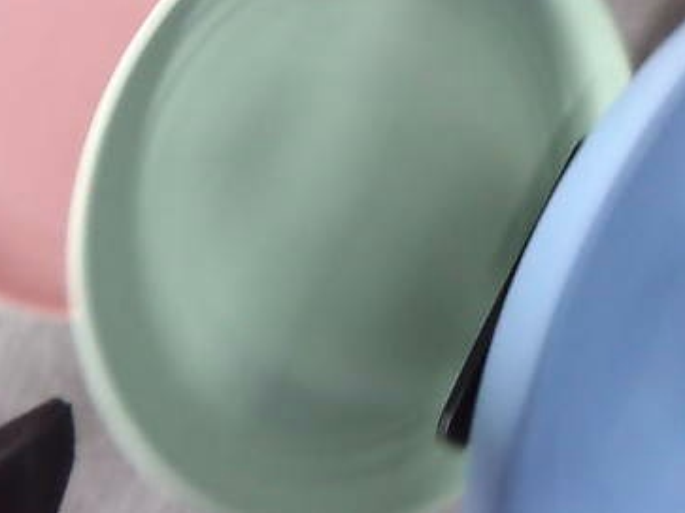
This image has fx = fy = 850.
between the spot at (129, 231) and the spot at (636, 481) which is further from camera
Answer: the spot at (129, 231)
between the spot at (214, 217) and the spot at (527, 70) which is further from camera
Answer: the spot at (527, 70)
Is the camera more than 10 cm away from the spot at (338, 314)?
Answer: yes
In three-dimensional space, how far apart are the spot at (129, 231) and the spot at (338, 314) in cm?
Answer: 7.8 cm
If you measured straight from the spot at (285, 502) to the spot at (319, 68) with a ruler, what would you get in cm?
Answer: 13.1 cm
